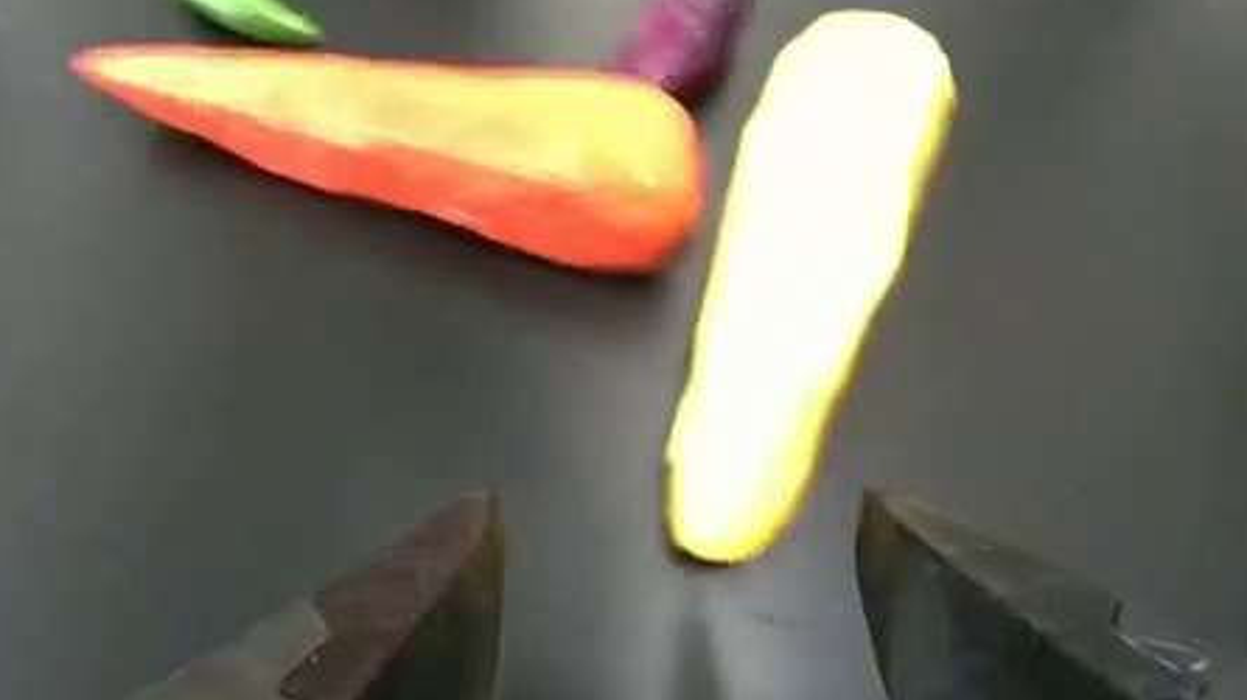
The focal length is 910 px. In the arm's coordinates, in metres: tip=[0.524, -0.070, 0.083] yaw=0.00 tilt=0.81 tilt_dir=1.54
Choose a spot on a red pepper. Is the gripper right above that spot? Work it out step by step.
Red pepper: at (542, 158)
Spot straight below the gripper: (643, 638)
Error right in the image ~ -0.021 m
Error up in the image ~ 0.088 m
Image right, in the arm's axes = (cos(yaw), sin(yaw)) = (cos(0.00), sin(0.00)) = (1.000, 0.000)
Image up, in the arm's axes = (-sin(yaw), cos(yaw)) = (0.000, 1.000)
Move = error right * image right + error up * image up = -0.021 * (1.000, 0.000) + 0.088 * (0.000, 1.000) = (-0.021, 0.088) m
New position = tip + move = (0.524, -0.070) + (-0.021, 0.088) = (0.503, 0.018) m
Length of the move = sqrt((-0.021)**2 + 0.088**2) = 0.090 m
Lined up (within 0.02 m)? 0.090 >= 0.02, so no
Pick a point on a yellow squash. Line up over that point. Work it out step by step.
Yellow squash: at (847, 130)
Spot straight below the gripper: (643, 638)
Error right in the image ~ 0.041 m
Error up in the image ~ 0.093 m
Image right, in the arm's axes = (cos(yaw), sin(yaw)) = (cos(0.00), sin(0.00)) = (1.000, 0.000)
Image up, in the arm's axes = (-sin(yaw), cos(yaw)) = (0.000, 1.000)
Move = error right * image right + error up * image up = 0.041 * (1.000, 0.000) + 0.093 * (0.000, 1.000) = (0.041, 0.093) m
New position = tip + move = (0.524, -0.070) + (0.041, 0.093) = (0.565, 0.023) m
Length of the move = sqrt(0.041**2 + 0.093**2) = 0.102 m
Lined up before moving (within 0.02 m)? 0.102 >= 0.02, so no
